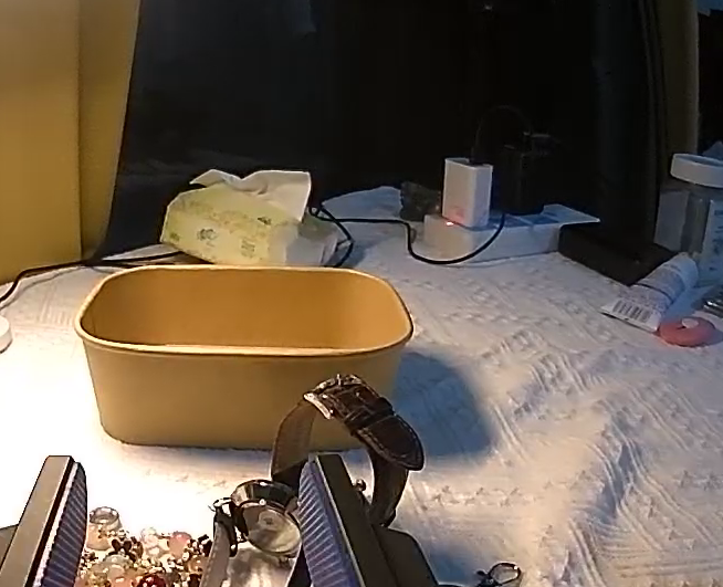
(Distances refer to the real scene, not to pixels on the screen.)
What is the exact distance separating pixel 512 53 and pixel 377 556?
1188mm

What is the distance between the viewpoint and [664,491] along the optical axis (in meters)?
0.31

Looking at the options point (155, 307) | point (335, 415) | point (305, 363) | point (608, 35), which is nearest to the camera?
point (335, 415)

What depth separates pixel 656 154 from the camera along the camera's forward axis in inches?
41.96

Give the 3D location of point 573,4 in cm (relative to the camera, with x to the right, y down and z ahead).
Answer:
(39.5, -49.1, 108.5)

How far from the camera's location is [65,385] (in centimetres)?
35.7

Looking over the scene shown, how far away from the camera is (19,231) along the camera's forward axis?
1.601ft

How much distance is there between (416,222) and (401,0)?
2.357ft

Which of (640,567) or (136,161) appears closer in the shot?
(640,567)

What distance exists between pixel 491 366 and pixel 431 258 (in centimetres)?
21.1

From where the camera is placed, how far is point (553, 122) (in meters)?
1.16

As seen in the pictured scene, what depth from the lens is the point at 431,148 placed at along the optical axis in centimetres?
126.3

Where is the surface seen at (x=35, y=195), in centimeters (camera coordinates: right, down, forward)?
(-25.2, -7.9, 48.6)

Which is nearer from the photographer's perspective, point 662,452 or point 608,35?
point 662,452

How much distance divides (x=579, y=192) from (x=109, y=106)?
2.863 ft

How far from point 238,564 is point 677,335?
37.2 cm

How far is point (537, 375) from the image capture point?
0.41 m

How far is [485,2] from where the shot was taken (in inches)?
43.82

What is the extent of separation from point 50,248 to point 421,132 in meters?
0.88

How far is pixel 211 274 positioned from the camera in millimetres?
398

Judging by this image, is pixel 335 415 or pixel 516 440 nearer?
pixel 335 415

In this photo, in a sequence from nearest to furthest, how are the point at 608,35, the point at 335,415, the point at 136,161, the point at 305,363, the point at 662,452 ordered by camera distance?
the point at 335,415 → the point at 305,363 → the point at 662,452 → the point at 136,161 → the point at 608,35

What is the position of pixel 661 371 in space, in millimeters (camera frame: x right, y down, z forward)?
(206, 51, 429)
